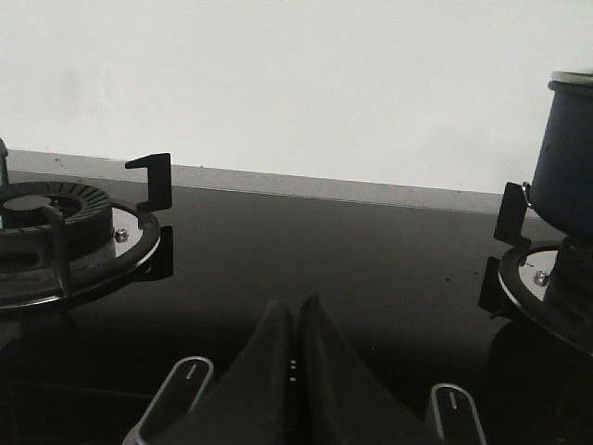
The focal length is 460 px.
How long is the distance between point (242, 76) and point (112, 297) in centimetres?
32.9

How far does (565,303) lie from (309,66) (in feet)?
1.187

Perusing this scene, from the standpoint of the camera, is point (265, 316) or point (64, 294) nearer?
point (265, 316)

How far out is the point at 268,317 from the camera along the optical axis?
98mm

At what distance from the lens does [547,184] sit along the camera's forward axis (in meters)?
0.291

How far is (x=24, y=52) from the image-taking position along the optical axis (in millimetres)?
552

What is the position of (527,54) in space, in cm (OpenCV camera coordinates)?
(25.8, -16.7, 51.6)

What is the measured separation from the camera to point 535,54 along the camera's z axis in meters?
0.515

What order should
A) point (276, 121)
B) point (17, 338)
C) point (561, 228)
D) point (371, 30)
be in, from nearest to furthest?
point (17, 338), point (561, 228), point (371, 30), point (276, 121)

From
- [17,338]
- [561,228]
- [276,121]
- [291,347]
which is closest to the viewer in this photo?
[291,347]

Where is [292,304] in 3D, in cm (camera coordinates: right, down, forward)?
(-0.3, 6.6, 30.3)

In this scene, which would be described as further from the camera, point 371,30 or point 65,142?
point 65,142

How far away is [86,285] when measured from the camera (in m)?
0.301

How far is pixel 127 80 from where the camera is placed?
1.818ft

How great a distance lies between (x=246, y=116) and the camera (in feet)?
1.835

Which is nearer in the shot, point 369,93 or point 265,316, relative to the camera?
point 265,316

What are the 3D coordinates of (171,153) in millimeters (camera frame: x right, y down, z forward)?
(-160, -65, 584)

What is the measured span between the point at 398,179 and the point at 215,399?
53.0cm

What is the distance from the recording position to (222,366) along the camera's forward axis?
9.47 inches

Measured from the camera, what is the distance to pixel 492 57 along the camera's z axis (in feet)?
1.703

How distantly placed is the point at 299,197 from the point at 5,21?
40.6 centimetres

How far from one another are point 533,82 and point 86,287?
0.502m
